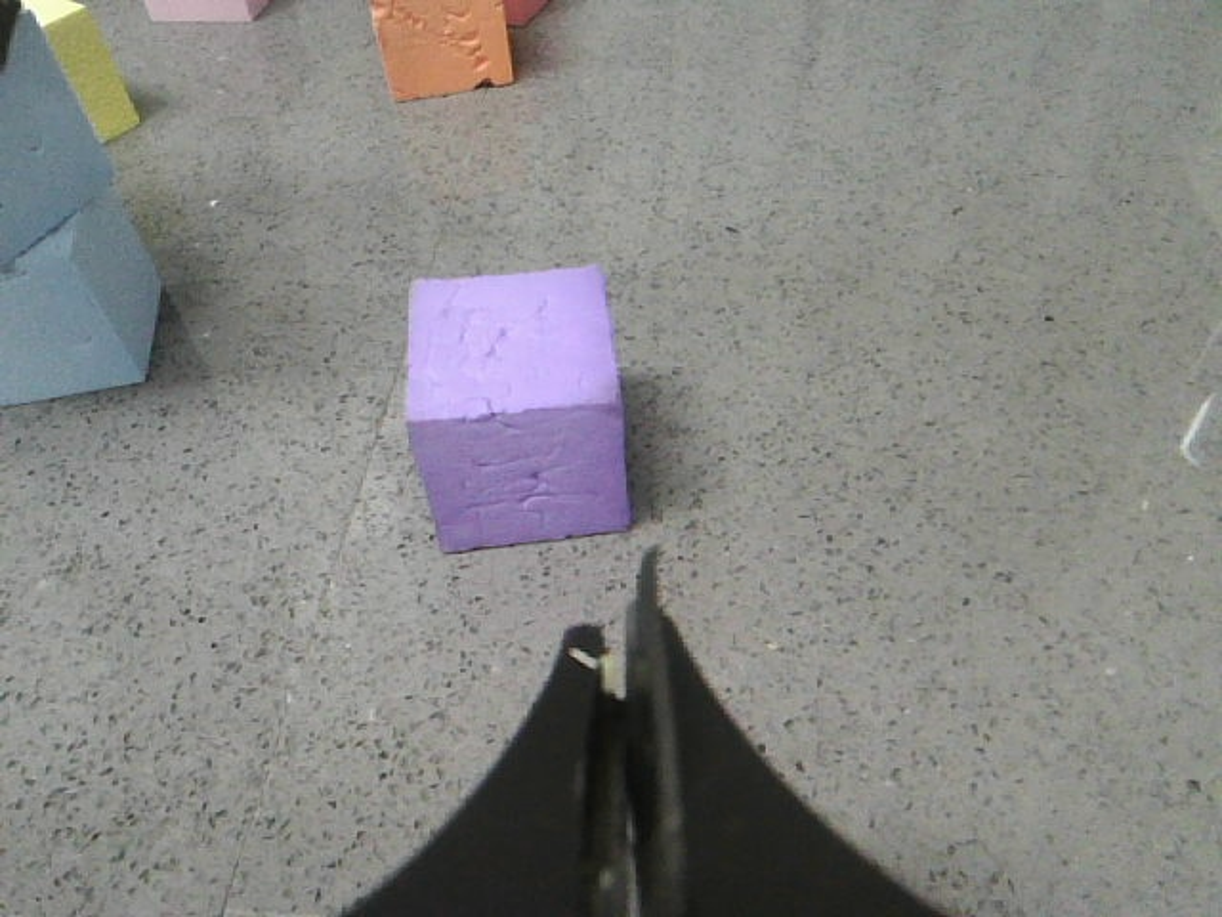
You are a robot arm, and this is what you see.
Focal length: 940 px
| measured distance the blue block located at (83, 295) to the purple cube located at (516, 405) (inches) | 6.8 |
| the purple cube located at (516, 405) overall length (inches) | 3.2 |
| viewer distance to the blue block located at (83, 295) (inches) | 12.6 |
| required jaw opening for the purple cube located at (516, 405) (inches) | 2.2 |
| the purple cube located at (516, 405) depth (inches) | 9.8 |
